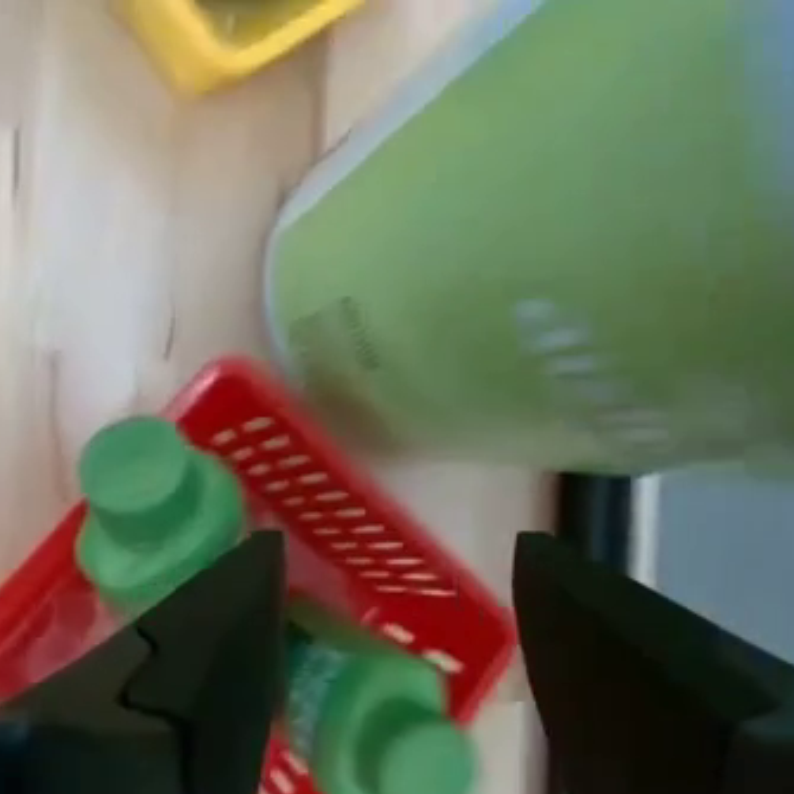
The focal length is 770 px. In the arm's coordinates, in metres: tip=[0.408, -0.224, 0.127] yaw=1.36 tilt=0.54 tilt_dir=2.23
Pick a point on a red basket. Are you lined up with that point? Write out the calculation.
Red basket: pixel (366, 553)
Going straight down, the gripper lands at: (204, 510)
Offset right in the picture ≈ 0.041 m
Offset up in the picture ≈ -0.012 m
Picture right, in the arm's axes = (cos(yaw), sin(yaw)) = (cos(1.36), sin(1.36)) = (0.209, 0.978)
Picture up, in the arm's axes = (-sin(yaw), cos(yaw)) = (-0.978, 0.209)
Move = offset right × picture right + offset up × picture up = 0.041 × (0.209, 0.978) + (-0.012) × (-0.978, 0.209) = (0.020, 0.038) m
Goal = tip + move = (0.408, -0.224) + (0.020, 0.038) = (0.428, -0.186) m
Distance to move = √(0.020² + 0.038²) = 0.043 m
Lined up (within 0.02 m)? 0.043 ≥ 0.02, so no
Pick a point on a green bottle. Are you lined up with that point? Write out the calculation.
Green bottle: pixel (167, 517)
Going straight down, the gripper lands at: (204, 510)
Offset right in the picture ≈ -0.027 m
Offset up in the picture ≈ 0.005 m
Picture right, in the arm's axes = (cos(yaw), sin(yaw)) = (cos(1.36), sin(1.36)) = (0.209, 0.978)
Picture up, in the arm's axes = (-sin(yaw), cos(yaw)) = (-0.978, 0.209)
Move = offset right × picture right + offset up × picture up = -0.027 × (0.209, 0.978) + 0.005 × (-0.978, 0.209) = (-0.011, -0.025) m
Goal = tip + move = (0.408, -0.224) + (-0.011, -0.025) = (0.397, -0.249) m
Distance to move = √((-0.011)² + (-0.025)²) = 0.027 m
Lined up (within 0.02 m)? 0.027 ≥ 0.02, so no
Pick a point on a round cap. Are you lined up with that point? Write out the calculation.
Round cap: pixel (425, 769)
Going straight down, the gripper lands at: (204, 510)
Offset right in the picture ≈ 0.021 m
Offset up in the picture ≈ -0.045 m
Picture right, in the arm's axes = (cos(yaw), sin(yaw)) = (cos(1.36), sin(1.36)) = (0.209, 0.978)
Picture up, in the arm's axes = (-sin(yaw), cos(yaw)) = (-0.978, 0.209)
Move = offset right × picture right + offset up × picture up = 0.021 × (0.209, 0.978) + (-0.045) × (-0.978, 0.209) = (0.048, 0.011) m
Goal = tip + move = (0.408, -0.224) + (0.048, 0.011) = (0.456, -0.213) m
Distance to move = √(0.048² + 0.011²) = 0.049 m
Lined up (within 0.02 m)? 0.049 ≥ 0.02, so no
